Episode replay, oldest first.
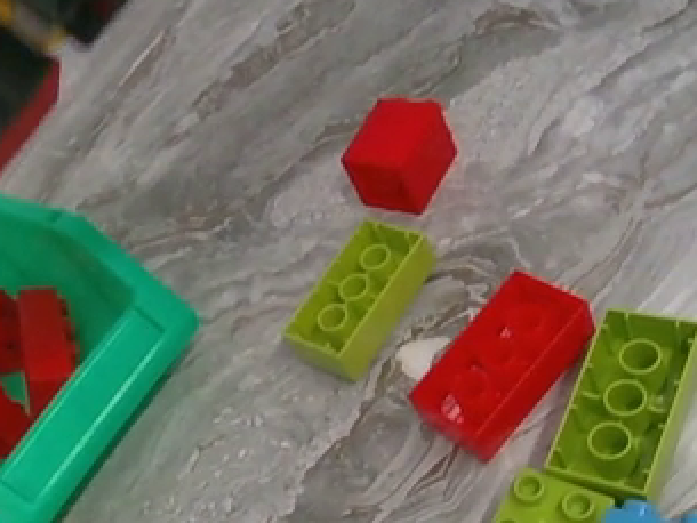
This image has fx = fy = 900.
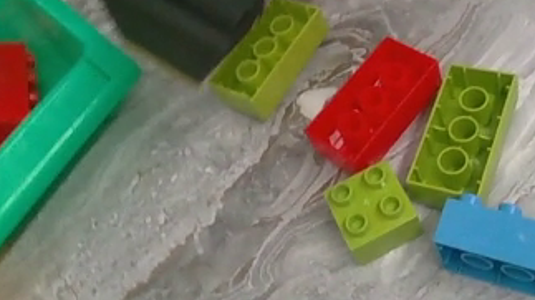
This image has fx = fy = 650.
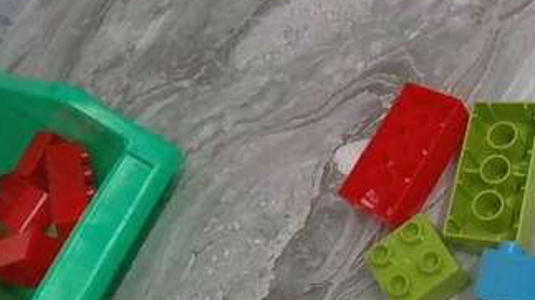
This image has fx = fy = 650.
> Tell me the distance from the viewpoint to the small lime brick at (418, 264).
~26.2 cm.
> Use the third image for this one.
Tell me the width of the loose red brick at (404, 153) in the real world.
~3.7 cm.
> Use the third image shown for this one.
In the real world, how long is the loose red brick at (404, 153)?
~6.6 cm.
